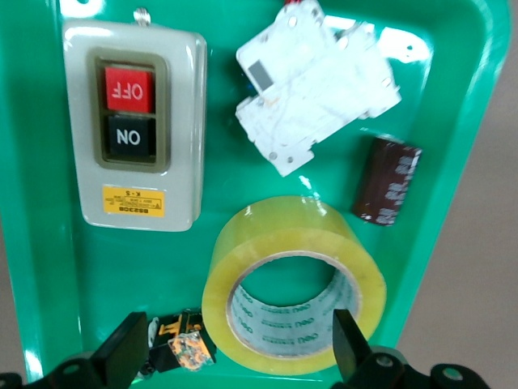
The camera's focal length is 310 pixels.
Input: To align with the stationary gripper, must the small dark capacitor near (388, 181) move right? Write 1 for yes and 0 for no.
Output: 0
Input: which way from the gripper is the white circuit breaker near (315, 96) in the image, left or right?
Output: Right.
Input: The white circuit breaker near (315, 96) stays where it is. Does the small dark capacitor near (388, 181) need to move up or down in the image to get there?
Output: Up.
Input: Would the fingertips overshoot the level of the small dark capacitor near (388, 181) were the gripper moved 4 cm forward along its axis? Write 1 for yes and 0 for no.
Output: 1
